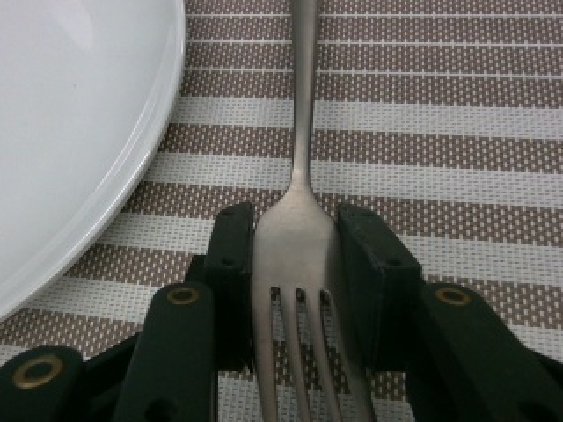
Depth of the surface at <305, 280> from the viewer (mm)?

88 millimetres

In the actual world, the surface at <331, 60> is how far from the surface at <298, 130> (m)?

0.039 metres

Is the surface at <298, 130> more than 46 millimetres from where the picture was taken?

Yes

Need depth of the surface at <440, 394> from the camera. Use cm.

6.3 centimetres

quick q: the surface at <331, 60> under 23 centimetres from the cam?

Yes

